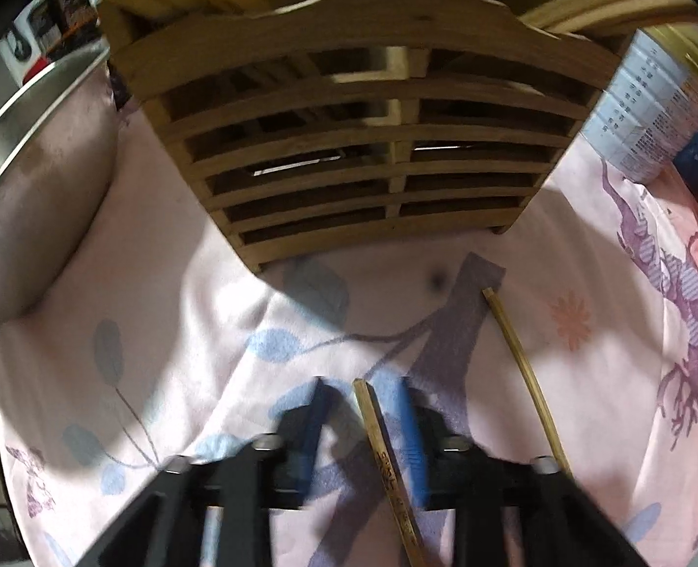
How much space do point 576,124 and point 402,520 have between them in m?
0.176

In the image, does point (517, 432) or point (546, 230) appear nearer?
point (517, 432)

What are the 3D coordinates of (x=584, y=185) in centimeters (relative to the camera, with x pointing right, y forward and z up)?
(17.9, 17.3, 8.1)

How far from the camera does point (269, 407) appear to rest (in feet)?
0.395

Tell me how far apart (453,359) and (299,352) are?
0.069 meters

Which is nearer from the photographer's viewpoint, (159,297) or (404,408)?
(404,408)

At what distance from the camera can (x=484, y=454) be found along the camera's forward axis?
6.6 centimetres

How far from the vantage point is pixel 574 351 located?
0.126 metres

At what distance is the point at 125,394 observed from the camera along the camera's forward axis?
12.0cm

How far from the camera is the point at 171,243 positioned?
0.152 m

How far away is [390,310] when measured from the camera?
0.136m

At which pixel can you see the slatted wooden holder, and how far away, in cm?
(362,138), 8.3 cm

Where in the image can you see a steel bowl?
(33, 173)

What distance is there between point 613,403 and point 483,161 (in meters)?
0.152

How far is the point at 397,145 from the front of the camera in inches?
3.44

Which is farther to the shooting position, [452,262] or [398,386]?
[452,262]

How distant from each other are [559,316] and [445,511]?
0.115 m

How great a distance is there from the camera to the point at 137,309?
0.138 m

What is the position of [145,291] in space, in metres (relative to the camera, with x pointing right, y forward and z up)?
(-0.114, 0.142, -0.002)
